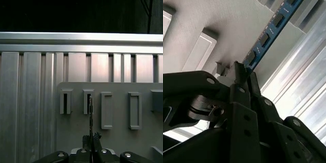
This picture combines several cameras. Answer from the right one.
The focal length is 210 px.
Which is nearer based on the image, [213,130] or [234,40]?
[213,130]

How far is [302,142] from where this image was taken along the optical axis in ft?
0.373

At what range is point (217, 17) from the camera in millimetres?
200

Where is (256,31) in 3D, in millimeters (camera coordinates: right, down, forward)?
(12, -50, 209)

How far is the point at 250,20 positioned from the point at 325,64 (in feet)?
0.327

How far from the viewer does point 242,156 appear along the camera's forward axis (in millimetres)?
72

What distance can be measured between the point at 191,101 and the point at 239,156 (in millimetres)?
49

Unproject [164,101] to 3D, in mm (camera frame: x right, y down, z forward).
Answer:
(-35, 9, 87)

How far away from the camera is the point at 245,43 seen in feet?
0.704

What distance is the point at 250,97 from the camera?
0.135 metres

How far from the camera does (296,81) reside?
24.6 centimetres

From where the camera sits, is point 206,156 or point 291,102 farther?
point 291,102

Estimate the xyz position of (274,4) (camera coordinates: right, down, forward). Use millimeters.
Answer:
(26, -67, 185)

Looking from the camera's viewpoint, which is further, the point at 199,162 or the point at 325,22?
the point at 325,22

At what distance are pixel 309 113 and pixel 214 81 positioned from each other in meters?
0.186

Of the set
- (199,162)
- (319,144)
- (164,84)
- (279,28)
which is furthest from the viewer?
(279,28)

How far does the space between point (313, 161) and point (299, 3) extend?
0.107 metres

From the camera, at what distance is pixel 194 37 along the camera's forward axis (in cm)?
20.7

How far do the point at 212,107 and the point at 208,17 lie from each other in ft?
0.380

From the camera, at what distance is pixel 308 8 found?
18.2 centimetres

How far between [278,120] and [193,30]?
13.4 cm

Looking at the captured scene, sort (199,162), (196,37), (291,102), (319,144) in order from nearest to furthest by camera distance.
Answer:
(199,162), (319,144), (196,37), (291,102)

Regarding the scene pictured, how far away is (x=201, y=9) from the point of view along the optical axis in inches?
7.67
